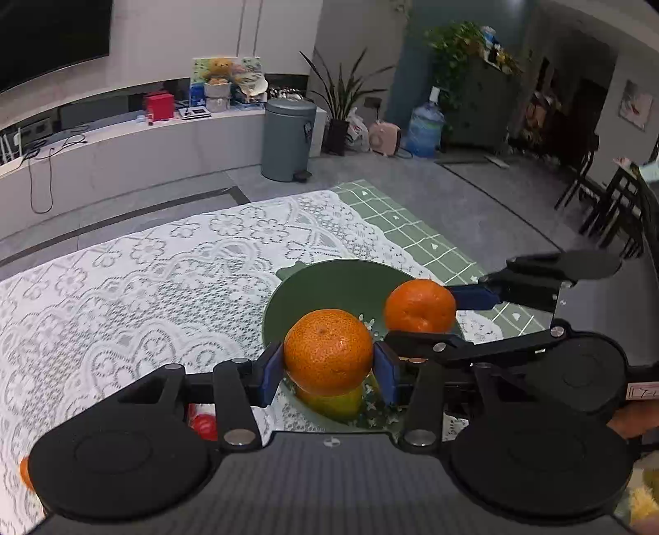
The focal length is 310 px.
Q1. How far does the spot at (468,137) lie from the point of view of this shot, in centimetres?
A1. 253.6

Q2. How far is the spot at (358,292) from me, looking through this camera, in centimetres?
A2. 35.9

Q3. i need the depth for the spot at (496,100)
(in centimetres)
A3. 241.1

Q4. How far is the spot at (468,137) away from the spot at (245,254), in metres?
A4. 2.848

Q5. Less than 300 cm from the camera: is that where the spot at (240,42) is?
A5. yes

